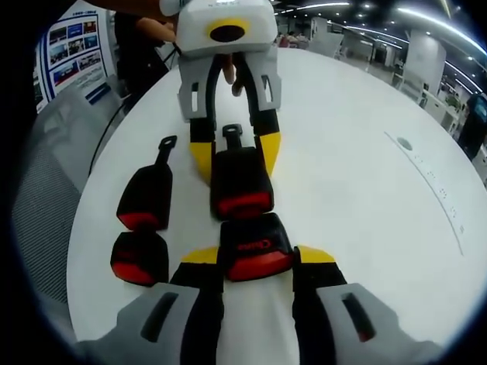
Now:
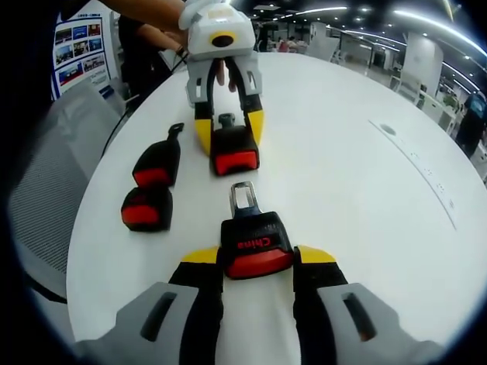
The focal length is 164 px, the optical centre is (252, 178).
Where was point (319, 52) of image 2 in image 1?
[321, 48]
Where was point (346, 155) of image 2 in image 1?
[369, 181]
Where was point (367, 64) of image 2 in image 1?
[368, 60]
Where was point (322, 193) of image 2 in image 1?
[345, 237]
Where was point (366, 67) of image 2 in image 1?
[367, 63]
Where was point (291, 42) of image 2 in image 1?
[291, 37]
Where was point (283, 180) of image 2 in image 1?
[302, 223]
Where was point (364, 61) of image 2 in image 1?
[365, 57]
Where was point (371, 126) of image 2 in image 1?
[389, 139]
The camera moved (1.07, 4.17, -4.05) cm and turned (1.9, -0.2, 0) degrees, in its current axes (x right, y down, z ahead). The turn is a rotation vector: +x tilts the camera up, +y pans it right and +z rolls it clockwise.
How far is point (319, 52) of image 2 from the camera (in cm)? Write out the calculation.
Match in image 1: (321, 48)
Lens distortion: too large to triangulate
Depth ≈ 104.1 cm
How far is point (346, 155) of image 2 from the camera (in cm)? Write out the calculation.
Match in image 1: (369, 181)
Lens distortion: too large to triangulate
Depth ≈ 20.3 cm
